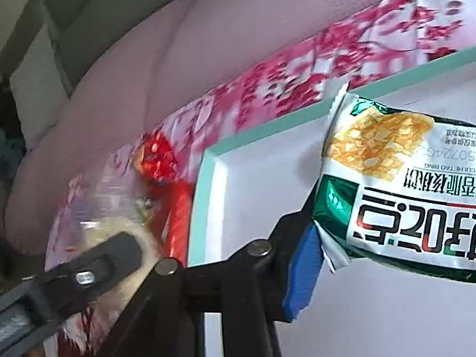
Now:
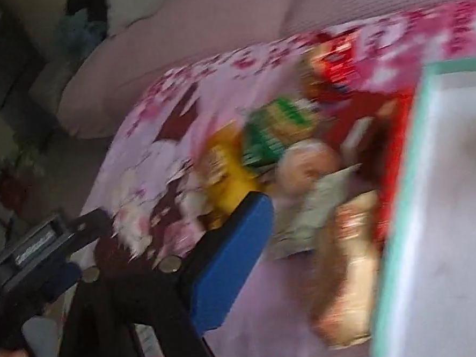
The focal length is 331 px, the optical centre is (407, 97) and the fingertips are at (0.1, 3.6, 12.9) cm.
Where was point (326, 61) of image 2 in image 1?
[145, 162]
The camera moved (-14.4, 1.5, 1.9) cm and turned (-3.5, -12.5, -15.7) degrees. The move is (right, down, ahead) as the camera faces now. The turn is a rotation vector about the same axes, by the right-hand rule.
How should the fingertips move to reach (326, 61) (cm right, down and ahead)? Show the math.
In image 1: (145, 162)
Lens distortion: too large to triangulate
Depth by eye ≈ 30.2 cm
Right of the camera ≈ -7.7 cm
Down from the camera ≈ -3.4 cm
From the fingertips = (right, down, depth) - fingertips = (-7.7, -3.4, 30.2) - (0.1, 3.6, 12.9) = (-7.8, -7.0, 17.3) cm
Would the fingertips close on that exact spot? no
